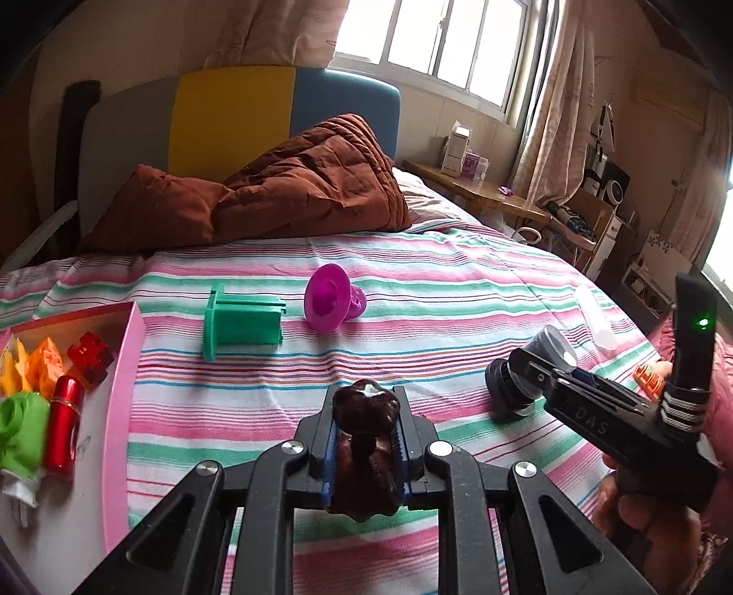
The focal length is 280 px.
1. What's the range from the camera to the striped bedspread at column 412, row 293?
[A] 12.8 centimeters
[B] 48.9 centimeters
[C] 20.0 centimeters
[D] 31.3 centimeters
[D] 31.3 centimeters
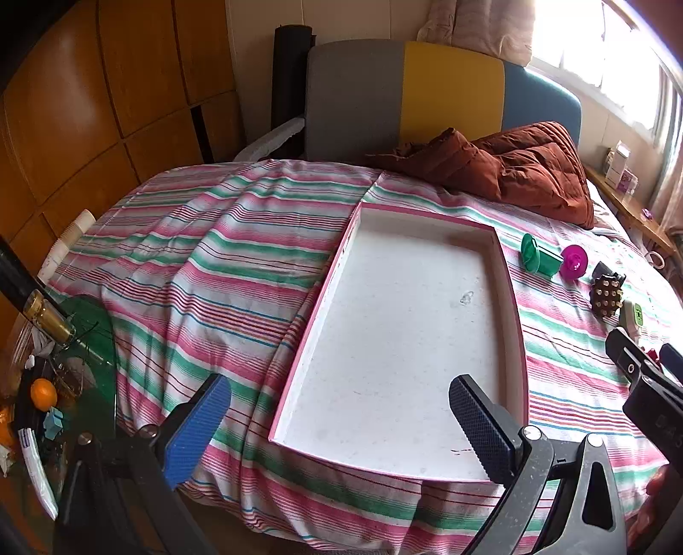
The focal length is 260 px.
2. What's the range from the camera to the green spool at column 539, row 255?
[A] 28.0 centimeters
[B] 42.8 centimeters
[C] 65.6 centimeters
[A] 28.0 centimeters
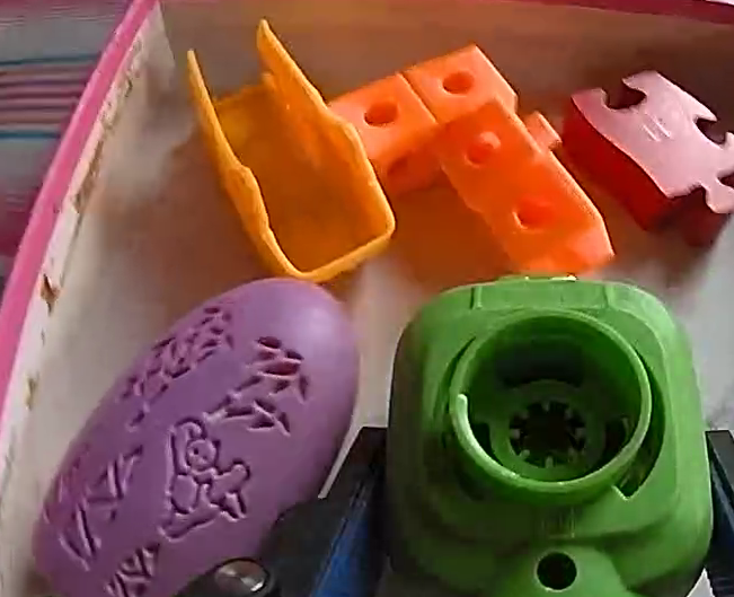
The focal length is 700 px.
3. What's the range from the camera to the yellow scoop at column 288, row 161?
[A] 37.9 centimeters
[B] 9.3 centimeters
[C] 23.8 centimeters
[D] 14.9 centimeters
[D] 14.9 centimeters
